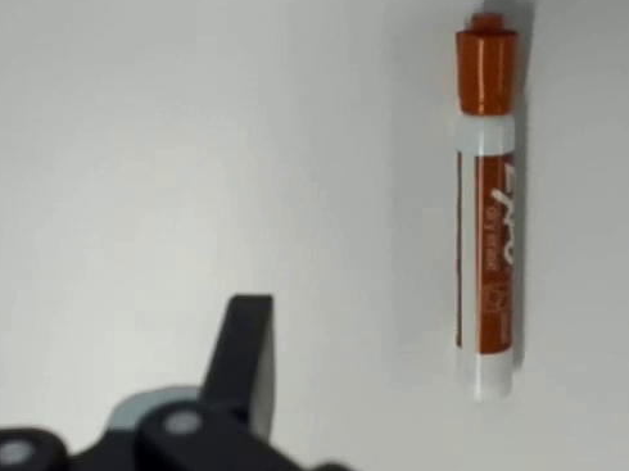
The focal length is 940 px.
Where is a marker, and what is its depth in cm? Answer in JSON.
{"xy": [485, 46], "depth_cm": 27.2}
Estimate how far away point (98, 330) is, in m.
0.329
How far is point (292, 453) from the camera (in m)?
0.339
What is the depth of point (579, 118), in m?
0.289
